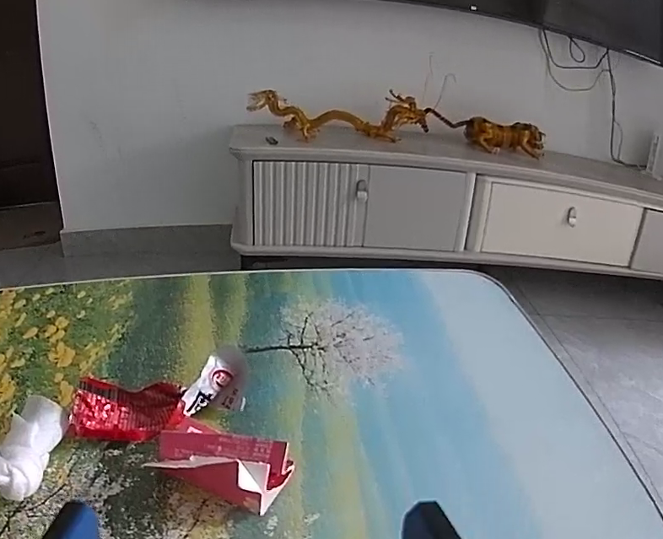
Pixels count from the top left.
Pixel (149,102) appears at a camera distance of 1.43 metres.
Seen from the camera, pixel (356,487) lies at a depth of 0.27 metres.
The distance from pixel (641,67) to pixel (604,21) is 0.26 metres.
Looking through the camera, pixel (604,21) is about 1.40 metres away.
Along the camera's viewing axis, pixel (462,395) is 0.36 metres out.
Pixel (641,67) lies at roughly 1.53 metres from the camera.
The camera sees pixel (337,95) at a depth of 1.48 metres.
